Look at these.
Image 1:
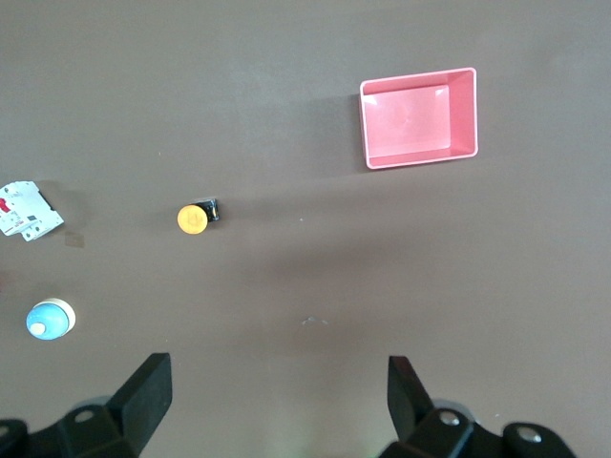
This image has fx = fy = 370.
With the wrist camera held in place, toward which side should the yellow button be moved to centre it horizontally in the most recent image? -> right
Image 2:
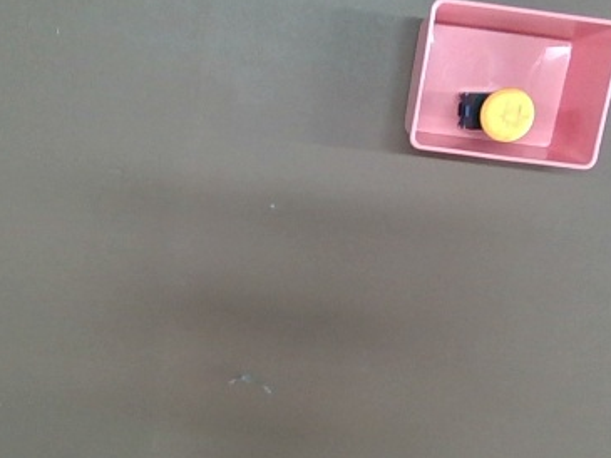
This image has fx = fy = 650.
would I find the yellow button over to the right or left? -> right
